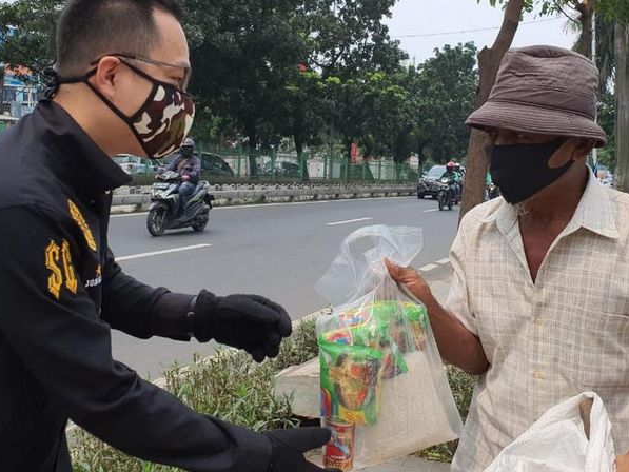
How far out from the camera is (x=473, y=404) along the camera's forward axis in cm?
188

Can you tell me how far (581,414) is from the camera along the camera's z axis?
1514 mm

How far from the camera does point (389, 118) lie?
32191 mm

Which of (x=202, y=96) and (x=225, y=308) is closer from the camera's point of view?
(x=225, y=308)

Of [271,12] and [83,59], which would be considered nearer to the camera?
[83,59]

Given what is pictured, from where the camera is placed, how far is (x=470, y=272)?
1832 mm

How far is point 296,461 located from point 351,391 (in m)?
0.38

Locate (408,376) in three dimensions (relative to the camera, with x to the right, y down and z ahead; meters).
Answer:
(0.23, 0.34, 1.79)

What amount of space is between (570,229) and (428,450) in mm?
2073

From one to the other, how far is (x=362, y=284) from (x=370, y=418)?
0.35 metres

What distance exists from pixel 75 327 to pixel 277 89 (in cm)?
2320

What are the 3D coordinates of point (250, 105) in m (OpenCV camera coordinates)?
(-2.09, -4.24, 23.90)

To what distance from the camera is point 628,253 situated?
5.24 feet

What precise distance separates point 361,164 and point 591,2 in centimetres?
2590

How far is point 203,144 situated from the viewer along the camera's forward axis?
66.9 feet

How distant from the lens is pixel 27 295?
45.2 inches

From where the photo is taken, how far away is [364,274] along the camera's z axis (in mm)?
1934

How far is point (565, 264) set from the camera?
1667 mm

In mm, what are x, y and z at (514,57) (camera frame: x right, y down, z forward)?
(456, -407, 1695)

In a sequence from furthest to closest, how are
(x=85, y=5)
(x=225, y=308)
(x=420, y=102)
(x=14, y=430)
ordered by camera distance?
1. (x=420, y=102)
2. (x=225, y=308)
3. (x=85, y=5)
4. (x=14, y=430)

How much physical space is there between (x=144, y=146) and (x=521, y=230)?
908 mm

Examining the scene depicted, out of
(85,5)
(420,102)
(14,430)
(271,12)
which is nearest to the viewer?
(14,430)

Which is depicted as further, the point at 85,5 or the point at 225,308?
the point at 225,308
